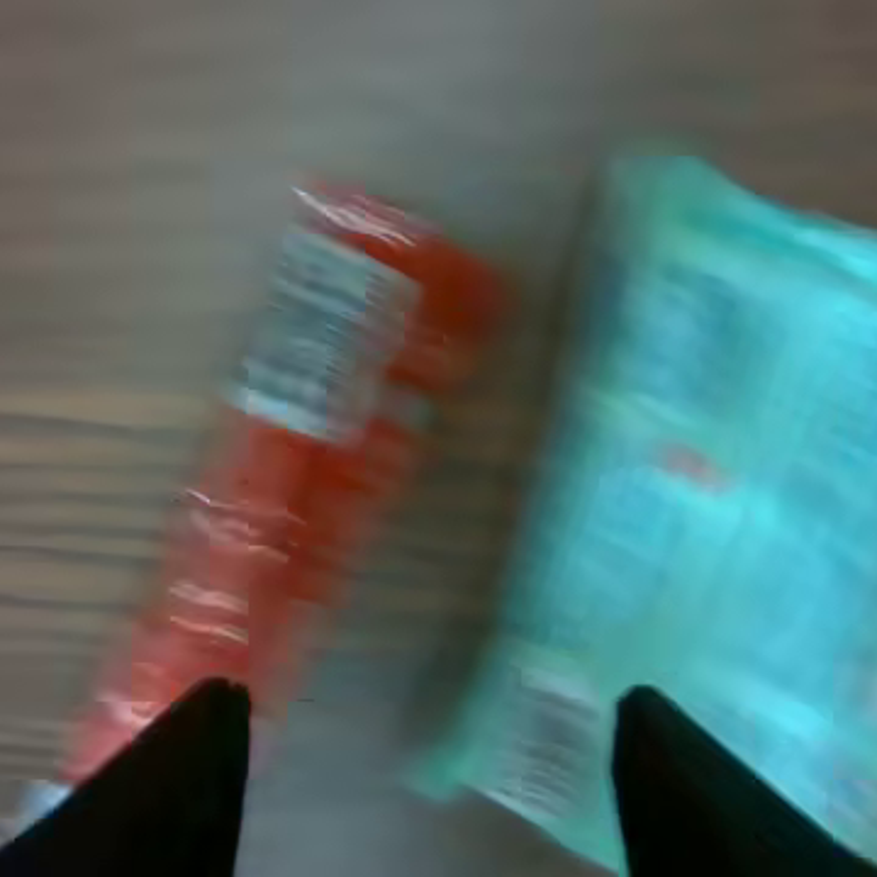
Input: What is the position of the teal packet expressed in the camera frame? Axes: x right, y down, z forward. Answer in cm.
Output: 5.9, -0.5, 11.9
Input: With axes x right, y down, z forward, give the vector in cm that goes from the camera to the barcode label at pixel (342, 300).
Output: -1.7, -2.5, 14.6
